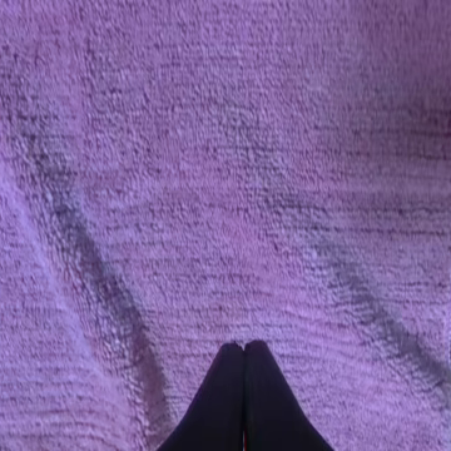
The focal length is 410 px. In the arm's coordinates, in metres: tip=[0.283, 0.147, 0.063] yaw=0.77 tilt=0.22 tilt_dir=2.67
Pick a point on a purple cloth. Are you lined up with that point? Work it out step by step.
Purple cloth: at (157, 179)
Where the gripper would land: (252, 270)
Error right in the picture: about -0.038 m
Error up in the picture: about 0.037 m
Picture right, in the arm's axes = (cos(yaw), sin(yaw)) = (cos(0.77), sin(0.77)) = (0.718, 0.696)
Picture up, in the arm's axes = (-sin(yaw), cos(yaw)) = (-0.696, 0.718)
Move = error right * picture right + error up * picture up = -0.038 * (0.718, 0.696) + 0.037 * (-0.696, 0.718) = (-0.053, 0.000) m
Target = tip + move = (0.283, 0.147) + (-0.053, 0.000) = (0.230, 0.147) m
Distance to move = sqrt((-0.053)^2 + 0.000^2) = 0.053 m
Lined up (within 0.02 m)? 0.053 >= 0.02, so no
